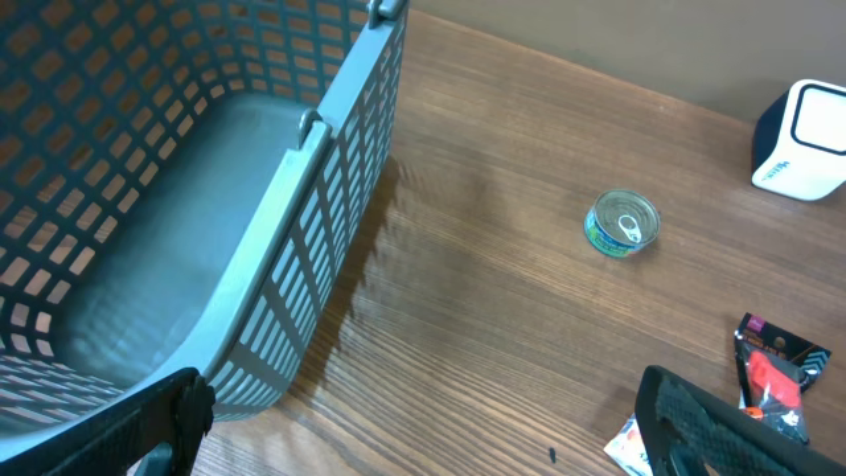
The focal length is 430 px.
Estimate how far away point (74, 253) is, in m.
0.393
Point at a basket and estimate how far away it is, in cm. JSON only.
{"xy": [198, 110], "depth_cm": 50.5}
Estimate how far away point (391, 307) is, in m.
0.452
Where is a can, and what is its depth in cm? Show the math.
Location: (624, 218)
Edges: (603, 253), (641, 196)
Size in the image = √((641 − 603)² + (253 − 196)²) = 69 px
Physical size ≈ 8.2 cm
Distance = focal length × physical size ÷ size in the image = 430 × 8.2 ÷ 69 = 51.1 cm
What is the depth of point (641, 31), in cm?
59.2
